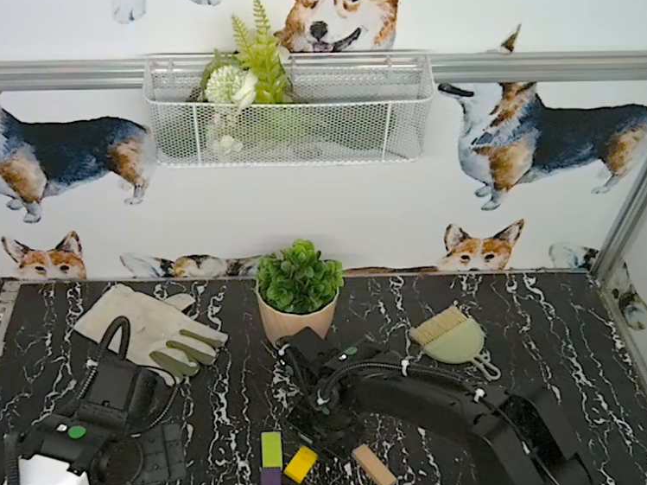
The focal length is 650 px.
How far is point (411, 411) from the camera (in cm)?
66.6
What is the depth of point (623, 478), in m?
0.975
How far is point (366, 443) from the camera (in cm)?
100.6
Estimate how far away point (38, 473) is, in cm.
54.3
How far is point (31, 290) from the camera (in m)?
1.243
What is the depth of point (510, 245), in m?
1.241
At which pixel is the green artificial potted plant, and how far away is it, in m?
(300, 278), 1.028 m
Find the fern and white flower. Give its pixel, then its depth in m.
(252, 72), 0.834 m
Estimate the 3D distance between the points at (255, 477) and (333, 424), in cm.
18.8
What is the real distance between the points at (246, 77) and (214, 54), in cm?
9.6
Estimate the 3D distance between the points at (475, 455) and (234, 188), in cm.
71.5
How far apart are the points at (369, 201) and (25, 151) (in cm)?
58.8
